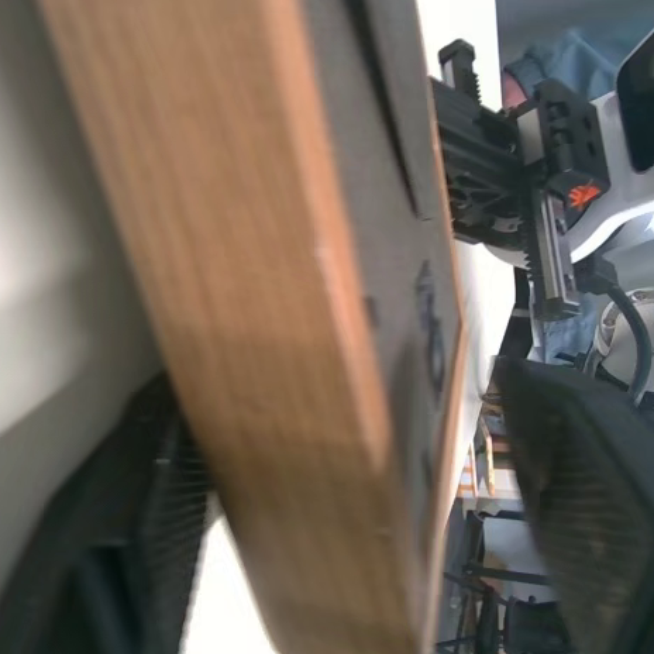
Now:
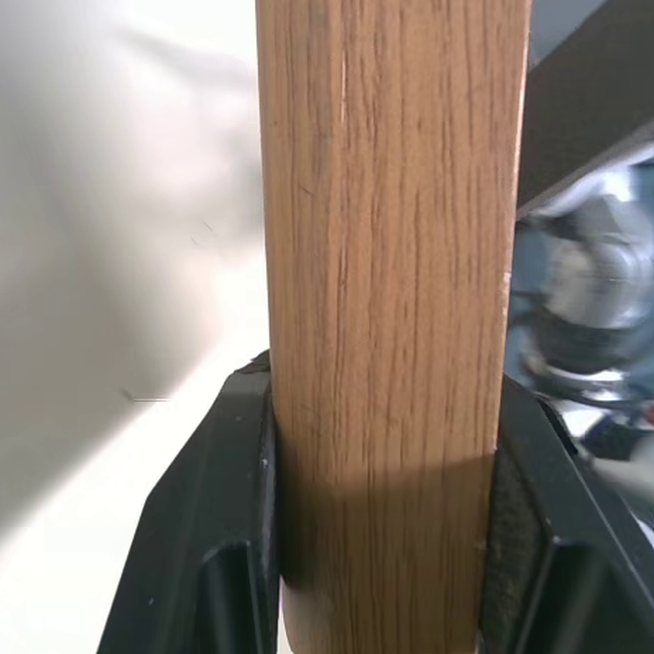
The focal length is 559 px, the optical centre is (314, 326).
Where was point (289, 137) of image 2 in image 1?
moved
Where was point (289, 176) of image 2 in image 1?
moved
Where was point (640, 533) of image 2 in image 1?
on the gripper
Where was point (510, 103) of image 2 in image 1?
moved
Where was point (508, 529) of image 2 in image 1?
on the gripper
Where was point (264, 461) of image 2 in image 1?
on the gripper
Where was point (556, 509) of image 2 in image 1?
on the gripper
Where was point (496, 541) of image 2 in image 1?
on the gripper
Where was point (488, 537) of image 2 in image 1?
on the gripper
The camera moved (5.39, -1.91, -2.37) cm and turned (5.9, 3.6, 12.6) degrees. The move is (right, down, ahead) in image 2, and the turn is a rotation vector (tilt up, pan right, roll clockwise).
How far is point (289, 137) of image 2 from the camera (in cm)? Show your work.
In image 1: it moved, so can't triangulate
Depth ≈ 6.2 cm
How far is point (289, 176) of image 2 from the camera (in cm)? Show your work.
In image 1: it moved, so can't triangulate
Depth ≈ 6.3 cm
